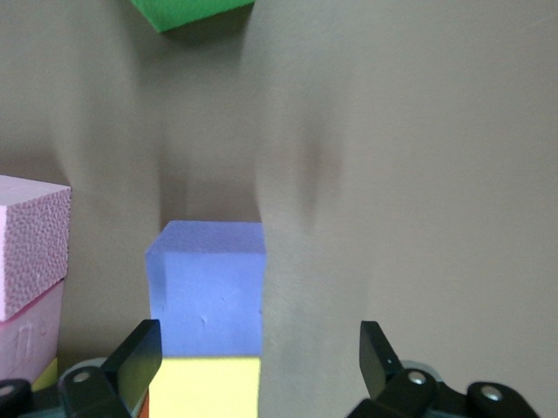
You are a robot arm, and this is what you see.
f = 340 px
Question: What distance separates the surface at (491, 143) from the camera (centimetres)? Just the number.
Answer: 23.0

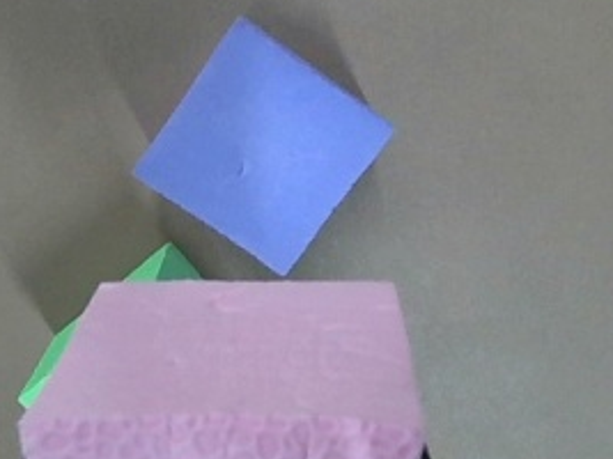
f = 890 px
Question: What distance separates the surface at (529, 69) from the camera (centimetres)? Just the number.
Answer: 33.8

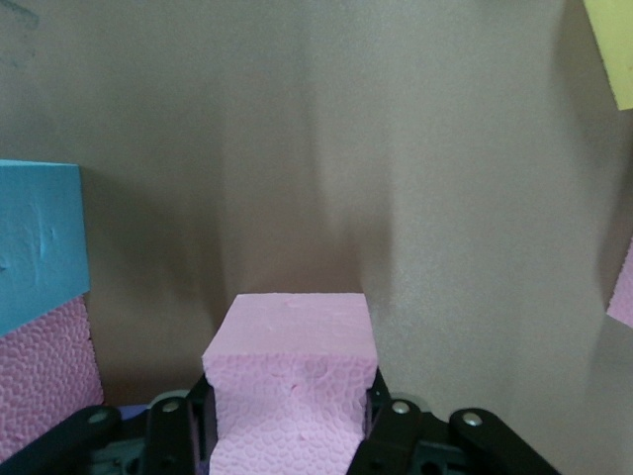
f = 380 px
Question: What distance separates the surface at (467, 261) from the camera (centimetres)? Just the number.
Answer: 17.6

